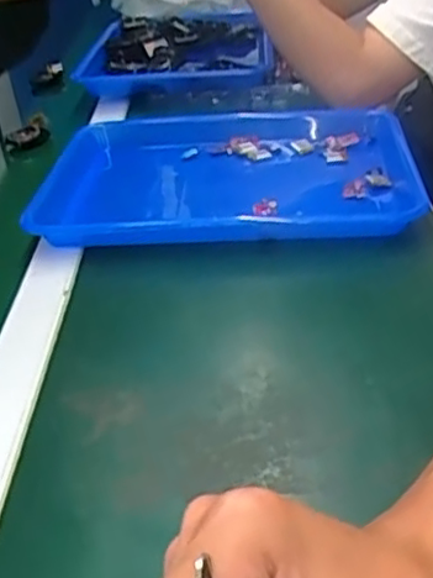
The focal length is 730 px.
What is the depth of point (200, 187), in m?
0.673
